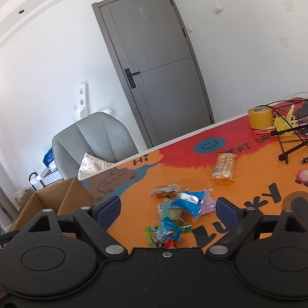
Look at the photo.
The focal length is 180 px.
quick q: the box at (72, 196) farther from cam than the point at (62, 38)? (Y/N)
N.
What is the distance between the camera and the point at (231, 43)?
97 cm.
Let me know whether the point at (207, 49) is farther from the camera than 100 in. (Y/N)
N.
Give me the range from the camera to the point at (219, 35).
106 cm.
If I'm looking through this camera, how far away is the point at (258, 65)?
83 cm.
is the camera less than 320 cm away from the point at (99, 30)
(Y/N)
Y.
